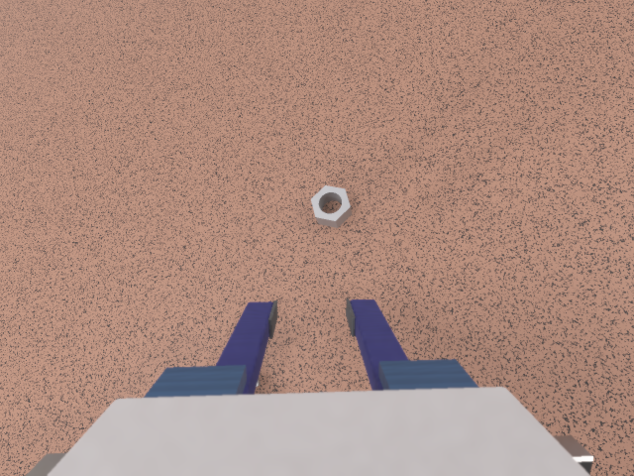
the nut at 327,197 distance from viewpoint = 21.5 centimeters
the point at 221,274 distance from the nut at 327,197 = 9.8 centimeters
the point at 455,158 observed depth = 21.3 centimeters
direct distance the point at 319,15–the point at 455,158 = 21.0 centimeters
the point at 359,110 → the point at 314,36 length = 10.6 centimeters
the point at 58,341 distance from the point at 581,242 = 37.7 centimeters
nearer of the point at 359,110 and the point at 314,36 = the point at 359,110
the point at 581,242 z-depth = 17.9 centimeters
